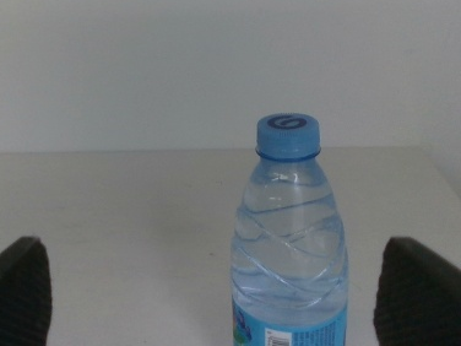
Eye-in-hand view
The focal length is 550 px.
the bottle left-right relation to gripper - right
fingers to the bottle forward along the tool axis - 13.7 centimetres
